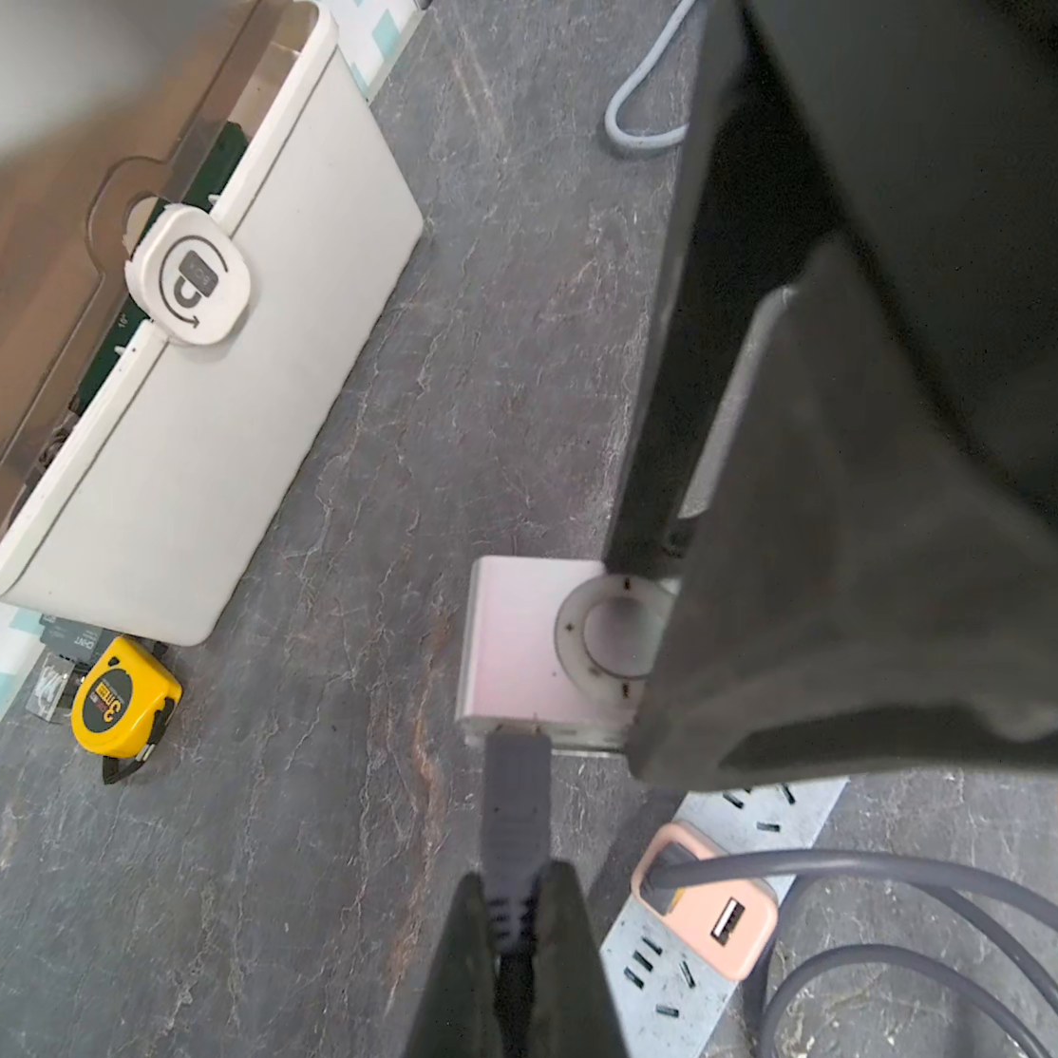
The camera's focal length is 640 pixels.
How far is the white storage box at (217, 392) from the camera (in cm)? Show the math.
Real size ~ 30.2 cm
Edges: (73, 618), (381, 137)
Size in the image = sqrt((381 - 73)**2 + (618 - 137)**2) = 571 px
Distance = focal length * real size / size in the image = 640 * 30.2 / 571 = 33.8 cm
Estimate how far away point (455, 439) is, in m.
0.38
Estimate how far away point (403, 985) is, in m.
0.29
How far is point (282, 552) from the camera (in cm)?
39.5
